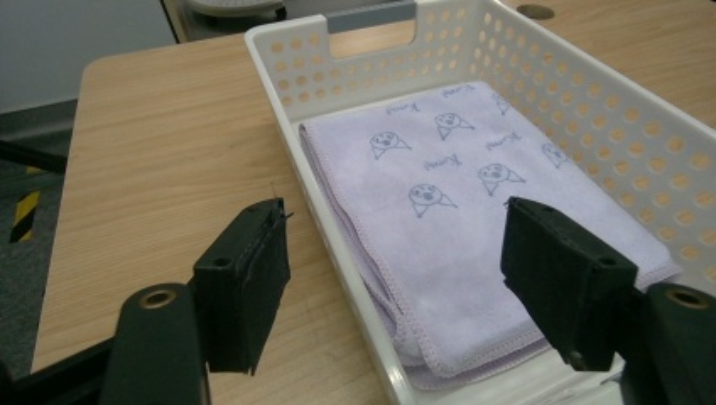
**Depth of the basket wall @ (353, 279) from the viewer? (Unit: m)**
It's 0.137m away.

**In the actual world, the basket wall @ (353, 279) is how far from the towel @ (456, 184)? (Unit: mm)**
Roughly 130mm in a straight line.

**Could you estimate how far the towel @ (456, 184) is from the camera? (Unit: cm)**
Roughly 24.1cm.

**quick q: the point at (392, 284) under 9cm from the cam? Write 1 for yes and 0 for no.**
0

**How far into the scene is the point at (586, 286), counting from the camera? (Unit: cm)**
Around 6.9cm.

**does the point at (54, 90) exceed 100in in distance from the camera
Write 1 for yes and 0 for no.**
0

